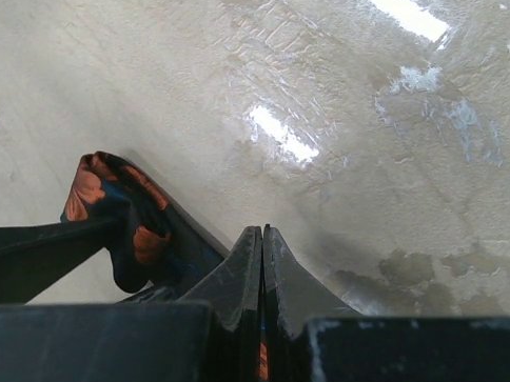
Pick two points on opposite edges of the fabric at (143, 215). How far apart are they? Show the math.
Actual size ≈ 3.8 cm
Edges: (108, 248), (165, 196)
Apparent size = √((165 − 108)² + (248 − 196)²) = 77 px
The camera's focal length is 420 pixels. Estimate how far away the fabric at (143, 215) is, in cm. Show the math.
Distance = focal length × actual size ÷ apparent size = 420 × 3.8 ÷ 77 = 20.7 cm
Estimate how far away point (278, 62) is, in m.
0.170
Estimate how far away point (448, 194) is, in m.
0.145
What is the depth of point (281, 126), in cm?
17.4
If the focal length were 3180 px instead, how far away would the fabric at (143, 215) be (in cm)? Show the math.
Distance = focal length × actual size ÷ apparent size = 3180 × 3.8 ÷ 77 = 156.9 cm
